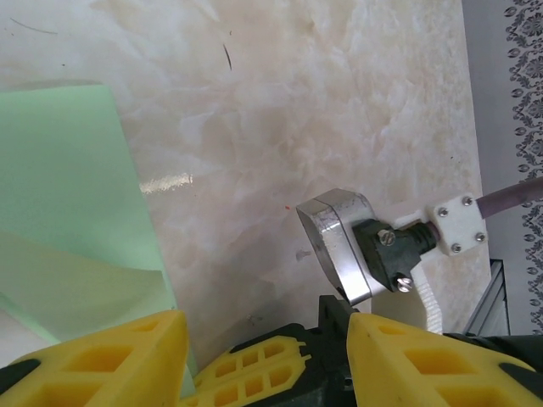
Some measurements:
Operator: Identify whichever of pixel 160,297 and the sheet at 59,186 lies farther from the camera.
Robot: Comparing the sheet at 59,186 and pixel 160,297, the more distant object is pixel 160,297.
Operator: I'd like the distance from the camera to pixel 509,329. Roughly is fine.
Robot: The z-distance from the camera to pixel 509,329 is 62 cm.
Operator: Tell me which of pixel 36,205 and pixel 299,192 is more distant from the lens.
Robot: Between pixel 36,205 and pixel 299,192, the more distant from the lens is pixel 299,192.
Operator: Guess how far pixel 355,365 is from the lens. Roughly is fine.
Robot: In this image, the depth of pixel 355,365 is roughly 9 cm.
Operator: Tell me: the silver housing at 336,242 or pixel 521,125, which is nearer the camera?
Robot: The nearer to the camera, of the silver housing at 336,242 and pixel 521,125, is the silver housing at 336,242.
